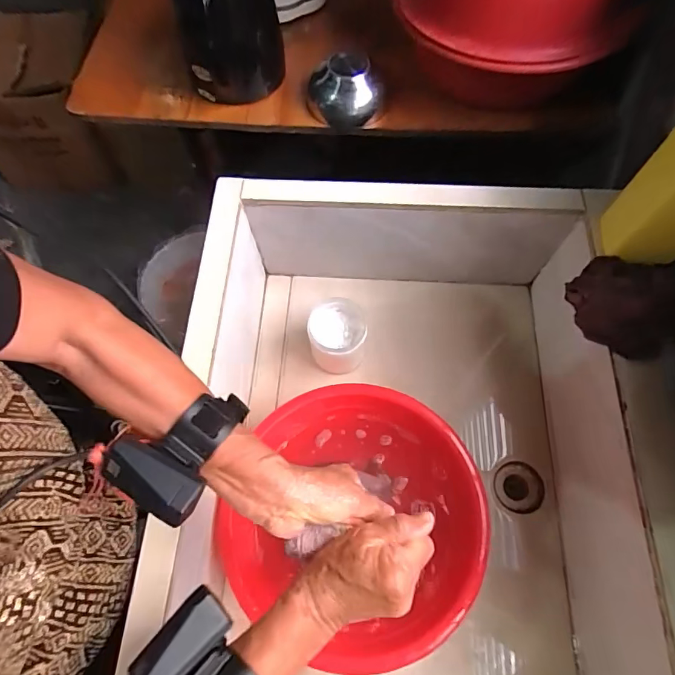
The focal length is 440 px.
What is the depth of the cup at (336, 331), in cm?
65.3
